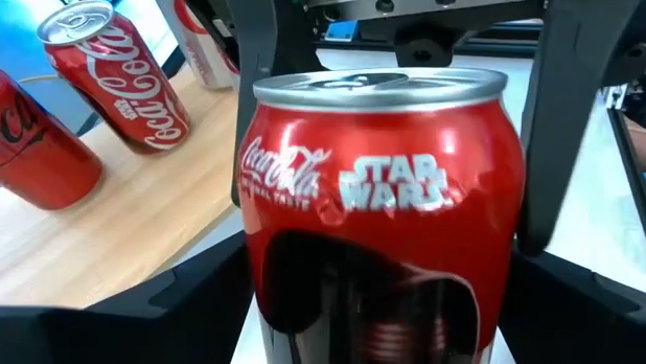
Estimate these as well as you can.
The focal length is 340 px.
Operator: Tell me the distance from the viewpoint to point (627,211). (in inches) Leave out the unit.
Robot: 15.5
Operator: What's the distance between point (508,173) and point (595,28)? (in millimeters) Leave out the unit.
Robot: 44
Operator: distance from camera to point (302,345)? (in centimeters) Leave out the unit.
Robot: 7.4
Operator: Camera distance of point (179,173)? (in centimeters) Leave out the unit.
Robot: 31.1
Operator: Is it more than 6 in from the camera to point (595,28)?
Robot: no
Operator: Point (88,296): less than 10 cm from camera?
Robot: no
